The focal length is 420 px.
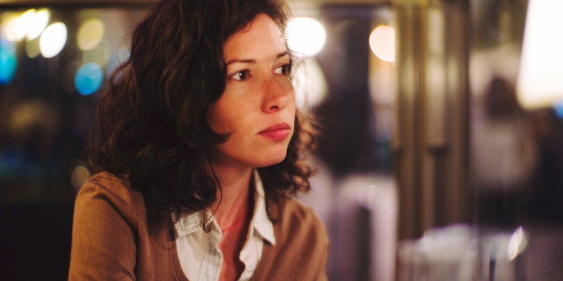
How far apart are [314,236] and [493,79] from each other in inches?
29.7

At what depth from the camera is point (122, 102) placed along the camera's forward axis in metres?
0.88

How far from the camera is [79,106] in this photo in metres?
3.06

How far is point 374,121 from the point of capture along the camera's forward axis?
3.06 metres

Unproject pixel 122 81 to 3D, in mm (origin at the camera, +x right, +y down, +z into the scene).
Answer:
(-341, -125, 896)

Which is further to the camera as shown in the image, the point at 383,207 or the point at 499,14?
the point at 383,207

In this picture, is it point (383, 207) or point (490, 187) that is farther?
point (383, 207)

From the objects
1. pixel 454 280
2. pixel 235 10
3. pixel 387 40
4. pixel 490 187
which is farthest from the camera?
pixel 387 40

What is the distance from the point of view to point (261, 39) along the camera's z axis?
80 cm

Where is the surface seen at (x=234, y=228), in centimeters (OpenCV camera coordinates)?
(-11, 20, 94)

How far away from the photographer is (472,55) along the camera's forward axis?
1400 mm

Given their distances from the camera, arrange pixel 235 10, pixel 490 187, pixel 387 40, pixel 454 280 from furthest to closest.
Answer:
pixel 387 40, pixel 490 187, pixel 454 280, pixel 235 10

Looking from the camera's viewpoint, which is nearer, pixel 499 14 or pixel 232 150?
pixel 232 150

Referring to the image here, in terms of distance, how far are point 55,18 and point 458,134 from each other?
8.42 feet

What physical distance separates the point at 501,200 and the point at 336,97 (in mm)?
1883

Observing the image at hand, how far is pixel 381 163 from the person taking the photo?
3025 mm

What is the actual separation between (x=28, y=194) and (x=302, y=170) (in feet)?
7.95

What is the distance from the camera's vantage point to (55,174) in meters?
2.93

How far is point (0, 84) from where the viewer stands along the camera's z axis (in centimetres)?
267

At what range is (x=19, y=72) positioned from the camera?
304 cm

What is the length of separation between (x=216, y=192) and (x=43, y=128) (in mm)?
2578

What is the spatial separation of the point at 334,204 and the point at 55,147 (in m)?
1.99

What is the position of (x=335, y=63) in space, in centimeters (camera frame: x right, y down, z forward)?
(39, -56, 303)
